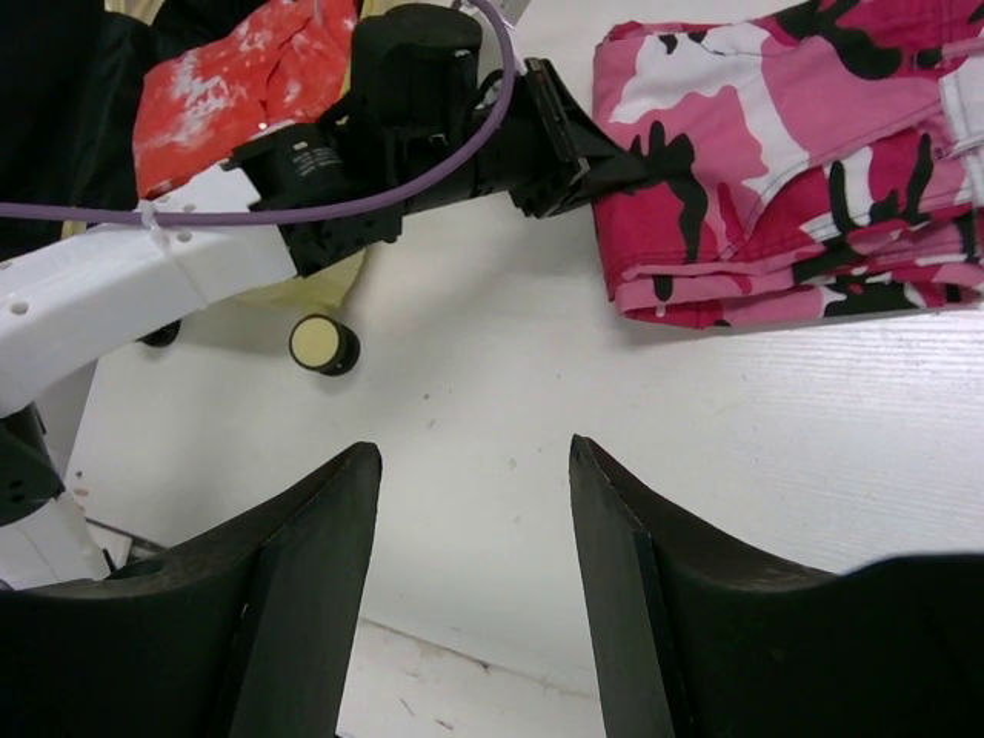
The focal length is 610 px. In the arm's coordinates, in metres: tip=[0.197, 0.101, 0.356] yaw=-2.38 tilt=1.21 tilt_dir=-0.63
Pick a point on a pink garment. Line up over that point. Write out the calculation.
Pink garment: pixel (801, 152)
Spot straight below the gripper: (694, 520)
Error right in the picture ≈ 0.108 m
Error up in the picture ≈ 0.251 m
Picture right, in the arm's axes = (cos(yaw), sin(yaw)) = (cos(-2.38), sin(-2.38)) = (-0.724, -0.690)
Picture up, in the arm's axes = (-sin(yaw), cos(yaw)) = (0.690, -0.724)
Move = error right × picture right + error up × picture up = 0.108 × (-0.724, -0.690) + 0.251 × (0.690, -0.724) = (0.095, -0.256) m
Target = tip + move = (0.197, 0.101) + (0.095, -0.256) = (0.292, -0.155) m
Length of the move = √(0.095² + (-0.256)²) = 0.273 m
Lined up to begin with (within 0.02 m)? 0.273 ≥ 0.02, so no
